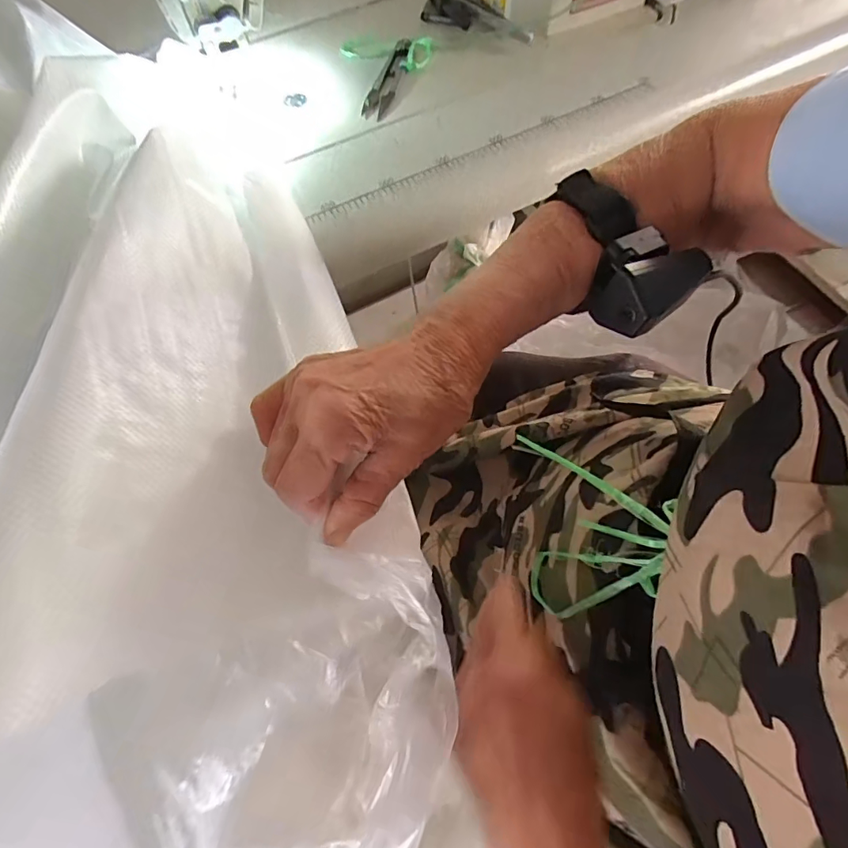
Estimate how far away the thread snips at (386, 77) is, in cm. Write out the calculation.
Opposite edges: (410, 40), (365, 119)
Physical size: about 7.8 cm
Apparent size = sqrt((410 - 365)^2 + (119 - 40)^2) = 91 px
Focal length: about 480 px
Distance = focal length * physical size / apparent size = 480 * 7.8 / 91 = 41.1 cm
